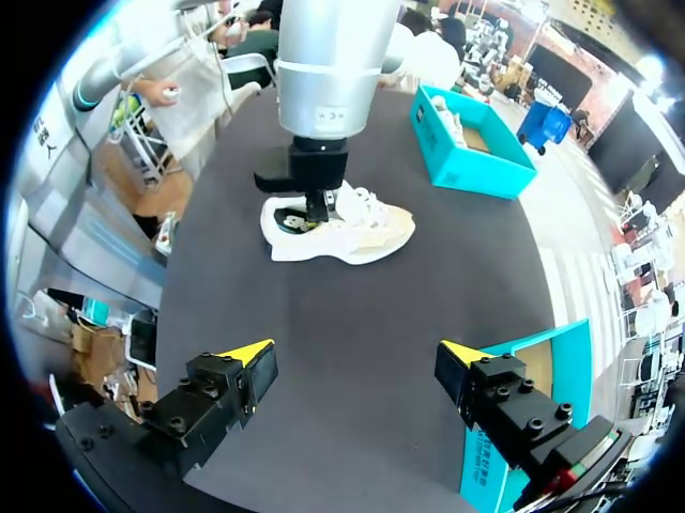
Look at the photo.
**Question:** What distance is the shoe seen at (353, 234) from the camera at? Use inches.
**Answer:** The image puts the shoe seen at (353, 234) at a depth of 14.7 in.

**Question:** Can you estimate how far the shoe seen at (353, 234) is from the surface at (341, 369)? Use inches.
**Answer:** The estimated distance from the shoe seen at (353, 234) to the surface at (341, 369) is 9.1 in.

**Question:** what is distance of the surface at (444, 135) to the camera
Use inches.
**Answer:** Along the camera's viewing axis, the surface at (444, 135) is 17.5 in out.

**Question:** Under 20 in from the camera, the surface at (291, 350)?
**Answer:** Yes.

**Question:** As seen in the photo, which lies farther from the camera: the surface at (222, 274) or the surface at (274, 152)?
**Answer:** Between the surface at (222, 274) and the surface at (274, 152), the more distant from the lens is the surface at (222, 274).

